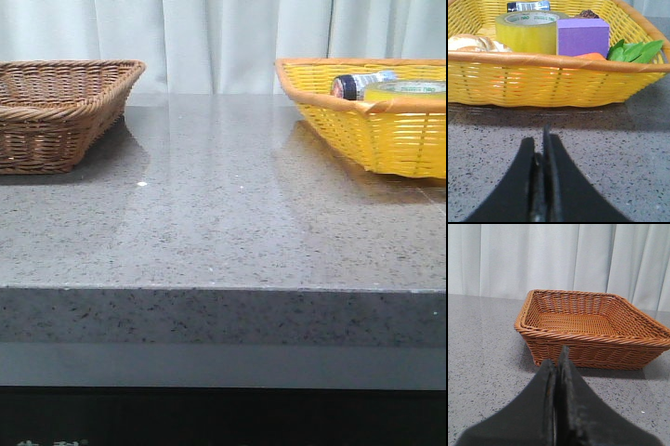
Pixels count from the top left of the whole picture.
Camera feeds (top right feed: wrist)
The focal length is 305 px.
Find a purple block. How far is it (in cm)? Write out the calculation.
Location: (581, 36)
Edges: (557, 35), (610, 37)
Apparent size = sqrt((610 - 557)^2 + (37 - 35)^2) = 53 px
Actual size: about 6.0 cm
Depth = focal length * actual size / apparent size = 305 * 6.0 / 53 = 34.5 cm
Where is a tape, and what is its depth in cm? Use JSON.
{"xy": [528, 30], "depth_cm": 40.5}
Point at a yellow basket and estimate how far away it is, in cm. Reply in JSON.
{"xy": [518, 74], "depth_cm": 26.1}
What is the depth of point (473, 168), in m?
0.240
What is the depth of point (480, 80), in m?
0.266
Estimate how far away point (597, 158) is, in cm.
25.3
